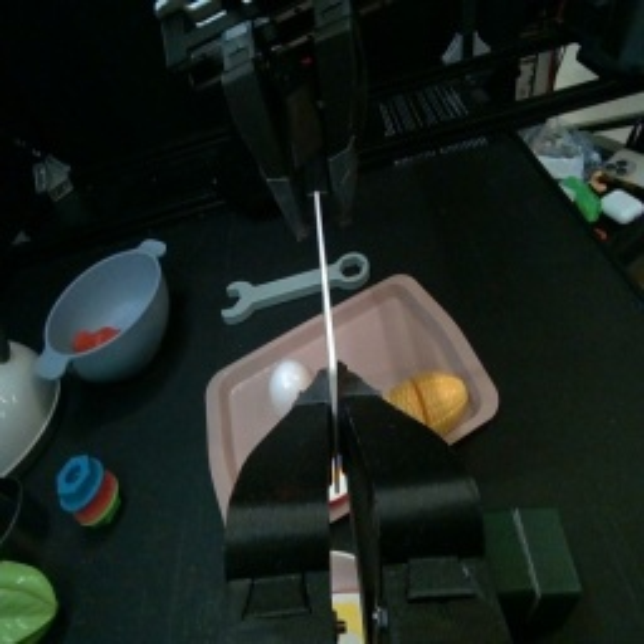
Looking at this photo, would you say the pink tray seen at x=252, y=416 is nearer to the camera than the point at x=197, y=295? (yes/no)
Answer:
Yes.
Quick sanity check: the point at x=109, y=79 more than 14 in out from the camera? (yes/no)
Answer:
Yes.
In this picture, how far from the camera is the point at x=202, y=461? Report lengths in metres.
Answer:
0.343
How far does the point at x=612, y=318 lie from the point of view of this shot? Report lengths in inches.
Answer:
13.7
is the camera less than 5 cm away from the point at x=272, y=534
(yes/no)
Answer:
No.
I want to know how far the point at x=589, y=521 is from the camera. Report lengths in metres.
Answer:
0.264
